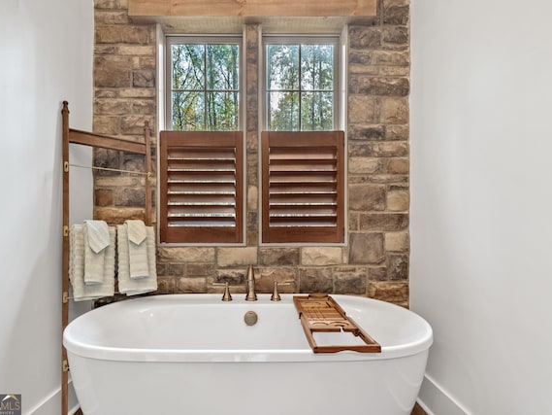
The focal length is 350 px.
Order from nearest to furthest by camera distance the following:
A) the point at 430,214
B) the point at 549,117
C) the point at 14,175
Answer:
1. the point at 549,117
2. the point at 14,175
3. the point at 430,214

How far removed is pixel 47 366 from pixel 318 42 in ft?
8.66

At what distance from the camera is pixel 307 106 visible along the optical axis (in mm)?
2516

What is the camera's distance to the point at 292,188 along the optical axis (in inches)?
92.0

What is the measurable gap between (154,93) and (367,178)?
1.54 m

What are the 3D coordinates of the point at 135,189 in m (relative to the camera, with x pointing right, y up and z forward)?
(-0.95, 0.12, 2.31)

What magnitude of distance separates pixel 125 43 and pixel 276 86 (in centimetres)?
106

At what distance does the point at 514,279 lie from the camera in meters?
1.43

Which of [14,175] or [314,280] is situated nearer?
[14,175]

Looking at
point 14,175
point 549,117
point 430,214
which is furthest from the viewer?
point 430,214

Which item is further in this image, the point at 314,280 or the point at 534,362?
the point at 314,280

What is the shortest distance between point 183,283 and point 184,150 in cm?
90

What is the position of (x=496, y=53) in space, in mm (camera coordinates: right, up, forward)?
(983, 685, 1562)

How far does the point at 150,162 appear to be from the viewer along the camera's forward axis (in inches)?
90.2

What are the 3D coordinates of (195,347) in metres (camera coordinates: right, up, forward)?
(-0.49, -0.85, 2.10)

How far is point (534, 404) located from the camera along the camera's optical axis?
1.34m

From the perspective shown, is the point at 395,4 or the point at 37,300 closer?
the point at 37,300

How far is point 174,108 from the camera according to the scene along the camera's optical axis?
249cm

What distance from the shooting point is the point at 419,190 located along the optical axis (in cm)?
224

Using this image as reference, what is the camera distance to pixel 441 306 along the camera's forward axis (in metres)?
1.96

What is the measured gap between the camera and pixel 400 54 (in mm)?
2356

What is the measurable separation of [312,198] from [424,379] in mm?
1297

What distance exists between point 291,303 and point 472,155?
1.30 meters
